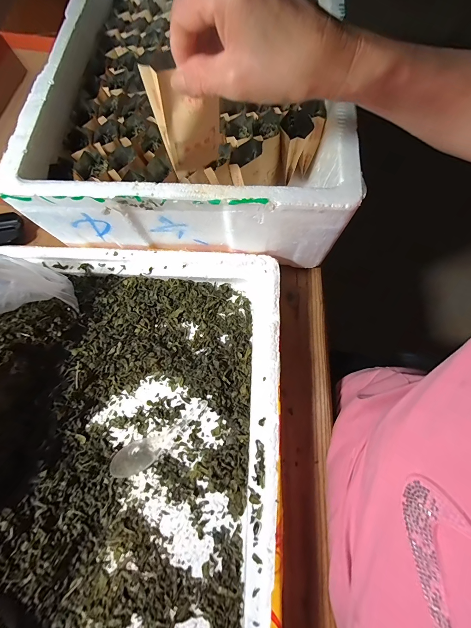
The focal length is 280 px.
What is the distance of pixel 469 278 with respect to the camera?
2.870 feet

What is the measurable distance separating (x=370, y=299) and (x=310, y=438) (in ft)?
2.53

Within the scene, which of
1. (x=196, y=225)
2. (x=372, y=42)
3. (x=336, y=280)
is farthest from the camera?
(x=336, y=280)

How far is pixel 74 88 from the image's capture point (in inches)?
12.62

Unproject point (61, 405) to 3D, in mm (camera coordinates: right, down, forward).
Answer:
(-194, 97, 331)

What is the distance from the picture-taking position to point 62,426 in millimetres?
338

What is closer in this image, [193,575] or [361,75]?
[361,75]

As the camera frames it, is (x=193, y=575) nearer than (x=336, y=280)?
Yes

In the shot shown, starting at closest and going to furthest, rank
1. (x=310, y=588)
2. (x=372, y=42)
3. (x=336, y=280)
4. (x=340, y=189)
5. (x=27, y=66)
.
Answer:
(x=372, y=42), (x=340, y=189), (x=310, y=588), (x=27, y=66), (x=336, y=280)

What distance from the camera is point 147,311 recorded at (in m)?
0.37

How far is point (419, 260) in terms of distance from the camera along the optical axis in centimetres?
92.2

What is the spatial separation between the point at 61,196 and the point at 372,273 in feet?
3.24

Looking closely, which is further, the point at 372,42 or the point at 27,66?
the point at 27,66

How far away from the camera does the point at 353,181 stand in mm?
253

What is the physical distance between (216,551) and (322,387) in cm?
20.6

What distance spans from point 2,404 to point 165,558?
225mm

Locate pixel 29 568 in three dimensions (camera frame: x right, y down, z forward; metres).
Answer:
(-0.194, 0.234, 0.302)

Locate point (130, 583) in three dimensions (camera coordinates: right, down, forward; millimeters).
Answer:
(-103, 261, 319)

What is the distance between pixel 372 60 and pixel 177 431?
14.93 inches

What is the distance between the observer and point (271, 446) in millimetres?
315

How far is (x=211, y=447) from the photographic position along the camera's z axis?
342 mm

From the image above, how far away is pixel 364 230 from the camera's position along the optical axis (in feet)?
3.07

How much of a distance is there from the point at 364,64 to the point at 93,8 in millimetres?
438
